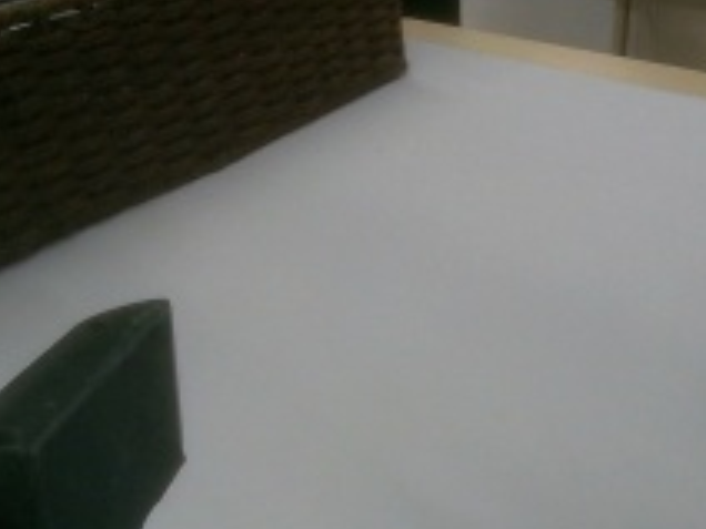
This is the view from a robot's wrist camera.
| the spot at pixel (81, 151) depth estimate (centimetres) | 40.0 |
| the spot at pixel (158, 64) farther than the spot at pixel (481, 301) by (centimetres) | 9.7 |
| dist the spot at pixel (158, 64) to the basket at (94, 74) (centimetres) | 3.7 |
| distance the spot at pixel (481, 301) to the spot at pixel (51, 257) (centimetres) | 23.3 |
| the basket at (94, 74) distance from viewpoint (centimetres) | 39.3 |
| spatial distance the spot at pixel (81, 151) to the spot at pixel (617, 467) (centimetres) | 31.4 |
